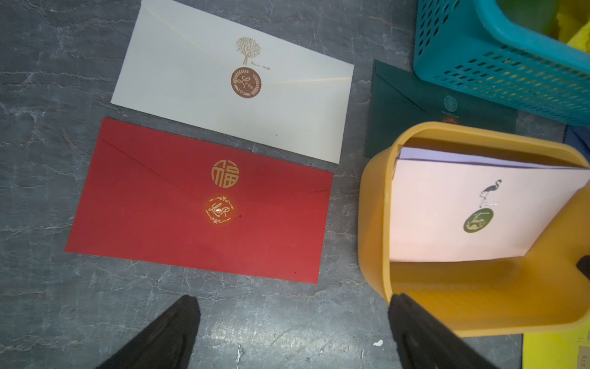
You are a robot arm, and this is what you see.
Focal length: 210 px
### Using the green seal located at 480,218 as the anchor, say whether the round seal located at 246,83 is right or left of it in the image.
left

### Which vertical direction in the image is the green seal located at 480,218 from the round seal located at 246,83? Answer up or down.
down

